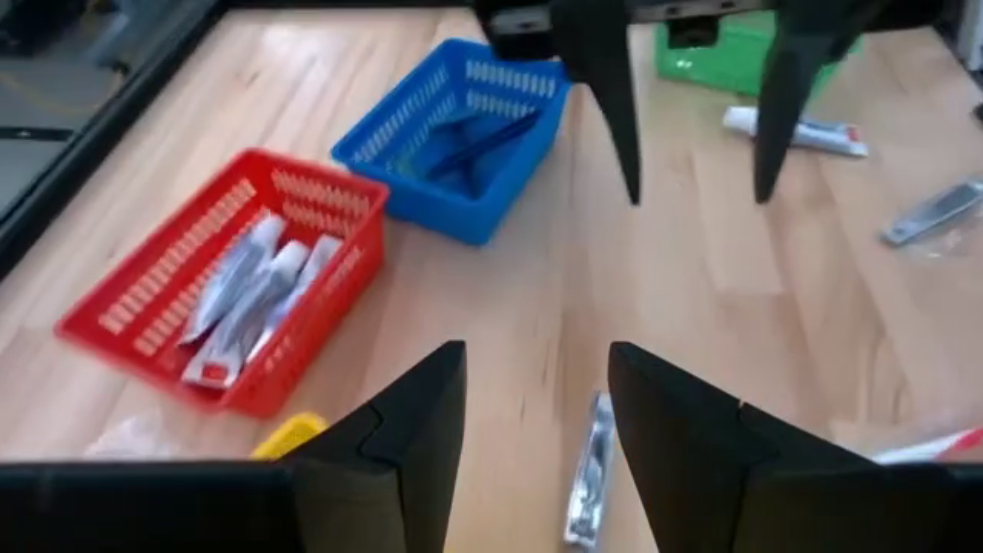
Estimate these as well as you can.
Input: Imagine arms parked at each side of the frame. Which arm, right or left, would need to stretch less to reach the white toothpaste tube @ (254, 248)?
Output: left
Input: Is the horizontal gap from the white toothpaste tube to the left edge bigger than half the image width?
Output: no
